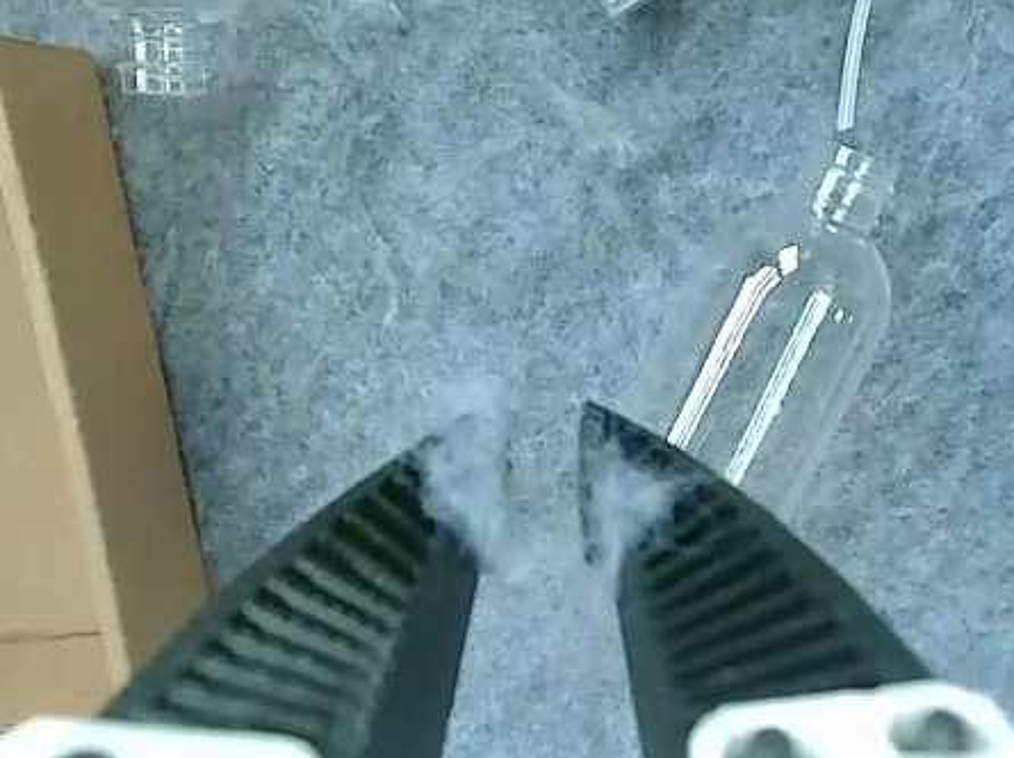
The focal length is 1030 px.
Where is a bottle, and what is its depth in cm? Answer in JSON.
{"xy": [757, 365], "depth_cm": 23.8}
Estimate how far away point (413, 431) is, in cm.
25.4
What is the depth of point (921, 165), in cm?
22.5
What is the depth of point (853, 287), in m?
0.232
